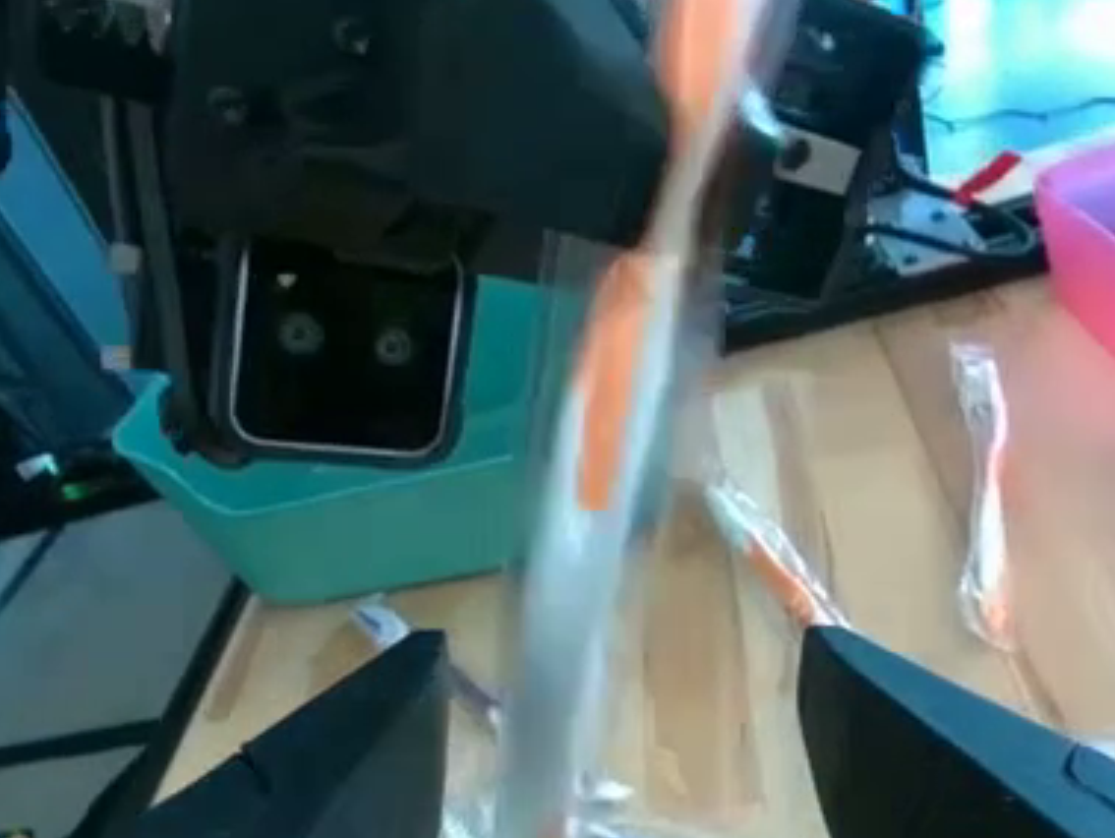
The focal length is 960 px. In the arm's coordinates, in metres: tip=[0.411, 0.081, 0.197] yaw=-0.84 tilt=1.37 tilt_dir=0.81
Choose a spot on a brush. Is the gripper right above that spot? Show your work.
Brush: at (606, 494)
Spot straight below the gripper: (648, 677)
Offset right in the picture: about 0.004 m
Offset up in the picture: about -0.001 m
Picture right, in the arm's axes = (cos(yaw), sin(yaw)) = (cos(-0.84), sin(-0.84)) = (0.667, -0.745)
Picture up, in the arm's axes = (-sin(yaw), cos(yaw)) = (0.745, 0.667)
Move = offset right * picture right + offset up * picture up = 0.004 * (0.667, -0.745) + (-0.001) * (0.745, 0.667) = (0.002, -0.004) m
New position = tip + move = (0.411, 0.081) + (0.002, -0.004) = (0.413, 0.077) m
Distance to move = sqrt(0.002^2 + (-0.004)^2) = 0.004 m
Lined up (within 0.02 m)? 0.004 < 0.02, so yes
